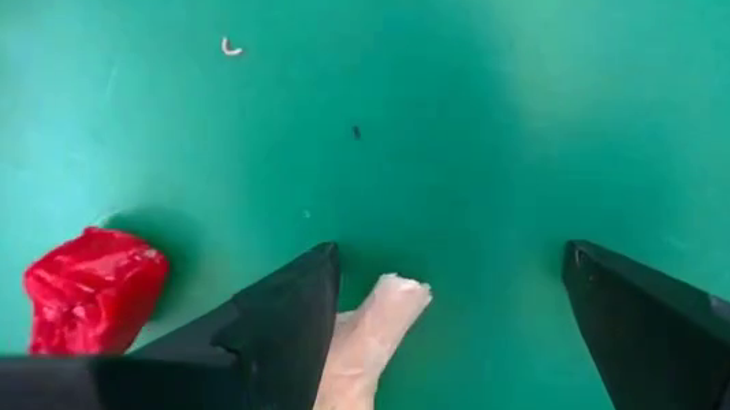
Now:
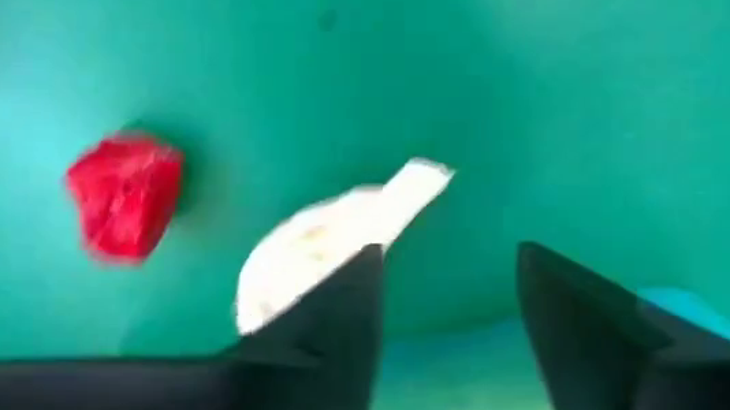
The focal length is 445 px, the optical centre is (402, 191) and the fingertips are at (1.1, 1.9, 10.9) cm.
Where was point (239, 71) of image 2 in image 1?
[250, 170]
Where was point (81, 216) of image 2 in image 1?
[35, 318]
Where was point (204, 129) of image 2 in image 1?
[199, 226]
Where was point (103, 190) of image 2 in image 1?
[66, 290]
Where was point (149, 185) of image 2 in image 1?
[121, 289]
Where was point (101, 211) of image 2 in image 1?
[62, 312]
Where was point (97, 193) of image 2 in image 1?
[59, 292]
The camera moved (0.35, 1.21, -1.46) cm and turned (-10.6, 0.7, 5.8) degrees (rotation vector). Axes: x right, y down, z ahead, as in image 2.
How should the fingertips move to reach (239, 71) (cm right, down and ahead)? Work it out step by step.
In image 1: (250, 170)
Lens distortion: small
Corrected for the turn = (250, 170) rotated by (10.6, -0.7, -5.8) degrees = (235, 102)
Shift in y = 102 - 71 = 31 px
Pixels from centre = 102 - 191 = -89 px
Depth = (focal length · move down - pixels from centre · move ahead) / shift = (445 · 1.21 - (-89) · (-1.46)) / 31 = (538.45 - 129.94) / 31 = 408.51 / 31 = 13.2 cm
Right of the camera = (x - centre x) · depth / focal length = (239 - 402) · 13.2 / 445 = -4.8 cm
Down from the camera = (y - centre y) · depth / focal length = (71 - 191) · 13.2 / 445 = -3.6 cm
Offset = (right, down, depth) - fingertips = (-4.8, -3.6, 13.2) - (1.1, 1.9, 10.9) = (-5.9, -5.5, 2.3) cm
Would closing now pinch that exact spot? no
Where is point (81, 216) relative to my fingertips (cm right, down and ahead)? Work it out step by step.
In image 1: (35, 318)
Lens distortion: small
Corrected for the turn = (35, 318) rotated by (10.6, -0.7, -5.8) degrees = (52, 268)
Shift in y = 268 - 216 = 52 px
Pixels from centre = 268 - 191 = 77 px
Depth = (focal length · move down - pixels from centre · move ahead) / shift = (445 · 1.21 - 77 · (-1.46)) / 52 = (538.45 - (-112.42)) / 52 = 650.87 / 52 = 12.5 cm
Right of the camera = (x - centre x) · depth / focal length = (81 - 402) · 12.5 / 445 = -9.0 cm
Down from the camera = (y - centre y) · depth / focal length = (216 - 191) · 12.5 / 445 = 0.7 cm
Offset = (right, down, depth) - fingertips = (-9.0, 0.7, 12.5) - (1.1, 1.9, 10.9) = (-10.1, -1.2, 1.6) cm
Would closing now pinch that exact spot? no
